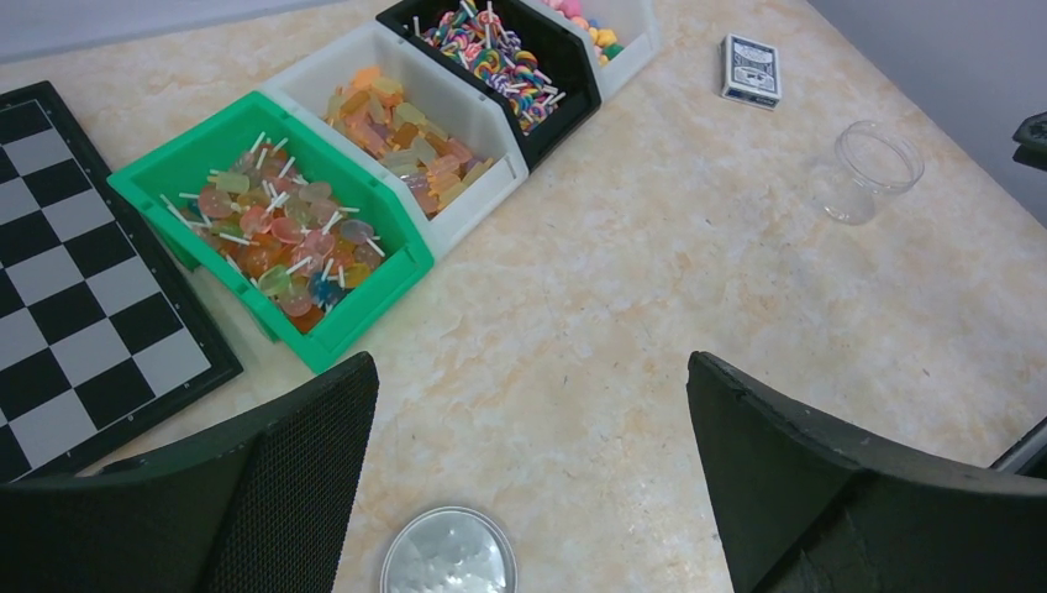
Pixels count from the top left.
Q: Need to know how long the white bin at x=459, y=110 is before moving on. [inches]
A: That's around 7.5 inches.
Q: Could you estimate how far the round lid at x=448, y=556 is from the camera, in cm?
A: The camera is 34.7 centimeters from the round lid at x=448, y=556.
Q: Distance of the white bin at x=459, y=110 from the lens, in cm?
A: Looks like 45.1 centimeters.
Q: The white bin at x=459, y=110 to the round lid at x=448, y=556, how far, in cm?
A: Close to 34.3 centimeters.
